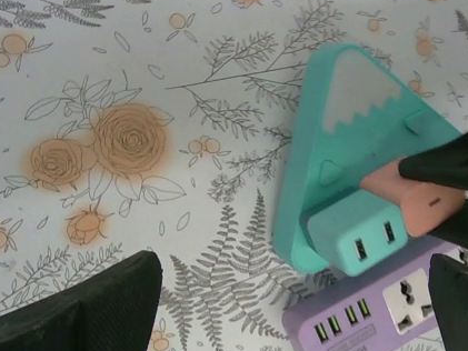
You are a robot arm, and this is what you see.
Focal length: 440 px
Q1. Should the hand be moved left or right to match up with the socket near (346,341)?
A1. right

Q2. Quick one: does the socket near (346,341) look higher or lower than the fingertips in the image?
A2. lower

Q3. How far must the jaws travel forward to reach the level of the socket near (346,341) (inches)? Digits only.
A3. 1.1

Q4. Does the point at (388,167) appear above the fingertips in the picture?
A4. yes

